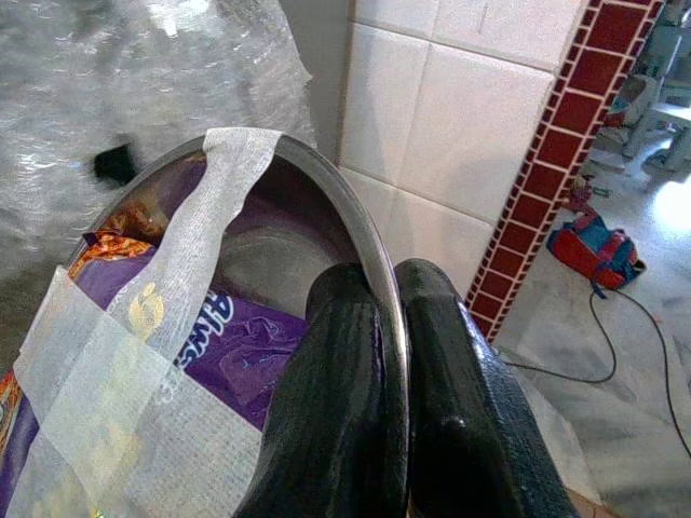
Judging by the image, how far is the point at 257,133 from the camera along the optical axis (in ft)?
0.389

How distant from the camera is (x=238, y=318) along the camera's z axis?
0.112 metres

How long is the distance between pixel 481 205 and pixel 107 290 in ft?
2.009

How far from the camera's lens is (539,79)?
544mm

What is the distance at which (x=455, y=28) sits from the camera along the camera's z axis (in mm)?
567

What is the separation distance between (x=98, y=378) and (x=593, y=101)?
0.573m

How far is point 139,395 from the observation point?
0.353 feet

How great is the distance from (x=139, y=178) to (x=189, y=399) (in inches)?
3.49

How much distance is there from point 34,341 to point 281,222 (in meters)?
0.099

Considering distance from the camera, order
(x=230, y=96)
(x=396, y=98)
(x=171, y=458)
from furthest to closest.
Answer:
(x=396, y=98), (x=230, y=96), (x=171, y=458)

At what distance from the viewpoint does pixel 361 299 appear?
0.076 metres

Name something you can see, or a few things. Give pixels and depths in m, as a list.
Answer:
- metal bowl (323,174): 0.105 m

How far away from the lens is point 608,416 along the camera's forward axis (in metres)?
1.023

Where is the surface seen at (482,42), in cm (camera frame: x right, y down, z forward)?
(17.2, -26.8, 55.9)

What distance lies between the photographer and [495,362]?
0.218 feet

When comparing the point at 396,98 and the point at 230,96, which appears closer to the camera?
the point at 230,96

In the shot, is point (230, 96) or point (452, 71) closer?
point (230, 96)

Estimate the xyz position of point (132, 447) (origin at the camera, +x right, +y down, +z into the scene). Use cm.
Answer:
(-5.0, 4.6, 10.4)
